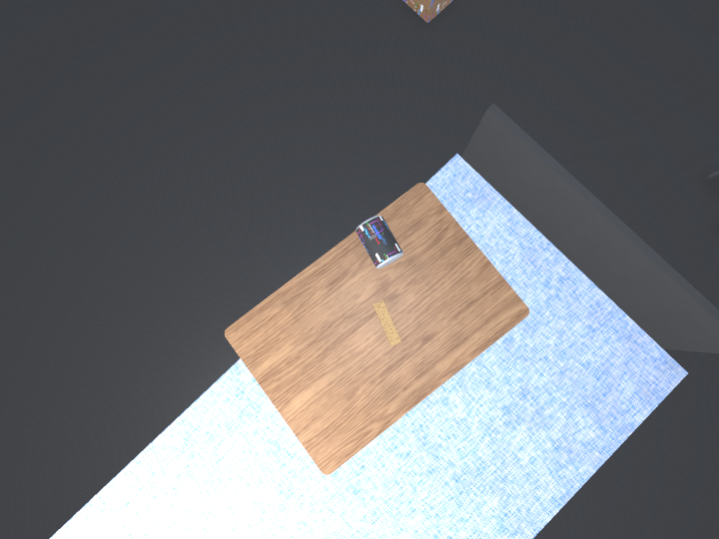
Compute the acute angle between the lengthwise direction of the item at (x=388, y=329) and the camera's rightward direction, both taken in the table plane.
~66 deg
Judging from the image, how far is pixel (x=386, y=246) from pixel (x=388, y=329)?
~194mm
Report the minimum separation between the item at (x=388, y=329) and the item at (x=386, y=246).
~76mm
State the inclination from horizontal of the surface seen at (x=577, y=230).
~90 deg
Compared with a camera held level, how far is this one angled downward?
~82 deg
